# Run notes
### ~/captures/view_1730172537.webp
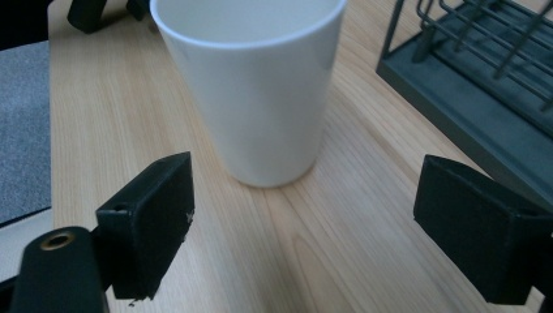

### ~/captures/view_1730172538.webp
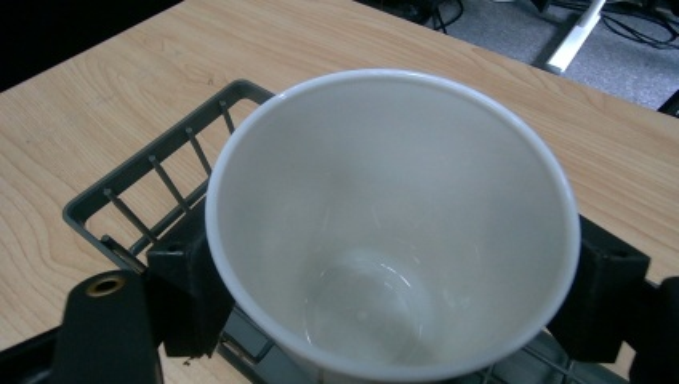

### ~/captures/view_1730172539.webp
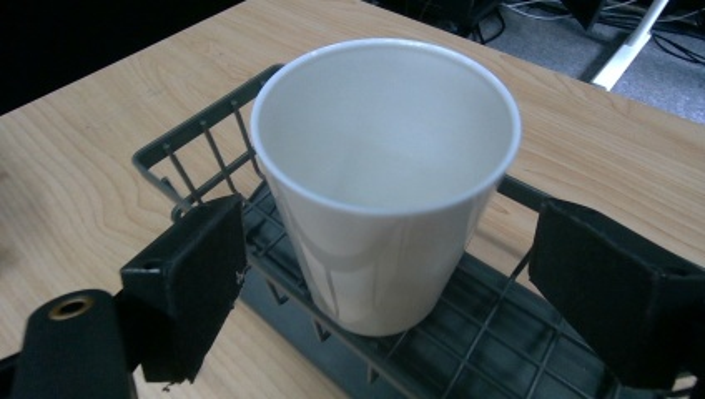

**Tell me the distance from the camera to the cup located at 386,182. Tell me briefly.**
Roughly 0.156 m from the viewpoint.

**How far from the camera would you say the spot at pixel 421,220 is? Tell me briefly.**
It's roughly 0.080 m from the lens.

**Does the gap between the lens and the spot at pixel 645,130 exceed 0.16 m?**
Yes

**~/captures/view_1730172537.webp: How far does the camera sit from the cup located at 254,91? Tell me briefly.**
Maybe 0.104 m.

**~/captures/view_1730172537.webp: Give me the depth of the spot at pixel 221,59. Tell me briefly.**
Depth: 0.092 m.

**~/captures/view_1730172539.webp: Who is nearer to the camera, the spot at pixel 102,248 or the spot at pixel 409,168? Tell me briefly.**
The spot at pixel 409,168 is the nearer one.

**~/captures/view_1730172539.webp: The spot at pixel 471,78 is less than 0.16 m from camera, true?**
Yes

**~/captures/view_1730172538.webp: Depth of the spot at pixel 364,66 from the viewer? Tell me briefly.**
It's roughly 0.336 m from the lens.

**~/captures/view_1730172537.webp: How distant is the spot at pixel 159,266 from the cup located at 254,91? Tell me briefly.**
About 0.065 m, straight-line.

